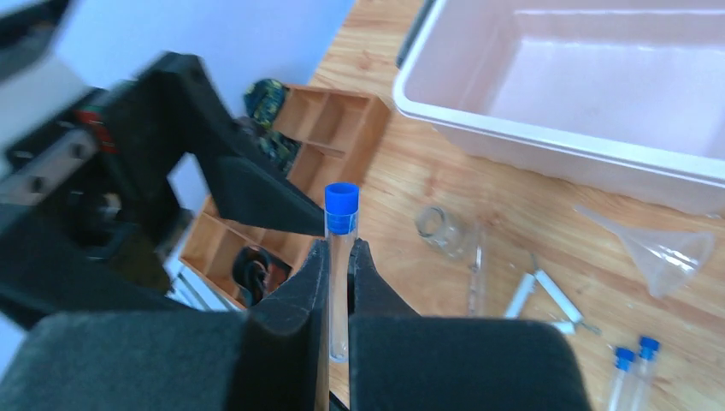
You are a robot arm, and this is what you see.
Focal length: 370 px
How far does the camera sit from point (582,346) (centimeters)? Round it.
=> 33 cm
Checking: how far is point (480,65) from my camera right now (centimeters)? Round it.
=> 44 cm
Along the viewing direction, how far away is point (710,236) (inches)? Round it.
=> 12 in
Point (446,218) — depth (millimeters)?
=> 360 mm
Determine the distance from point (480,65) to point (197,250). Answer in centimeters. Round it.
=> 53 cm
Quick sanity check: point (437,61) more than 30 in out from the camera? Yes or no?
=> no
